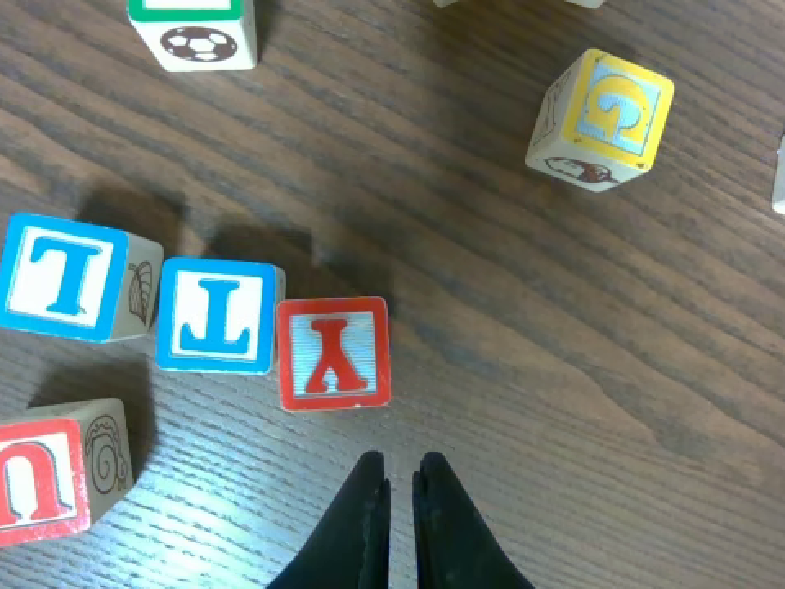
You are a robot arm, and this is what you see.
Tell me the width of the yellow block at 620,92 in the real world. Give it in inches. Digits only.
1.1
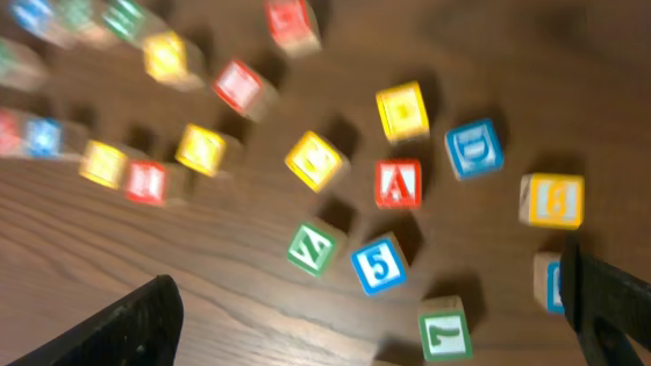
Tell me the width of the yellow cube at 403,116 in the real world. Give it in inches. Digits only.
1.1
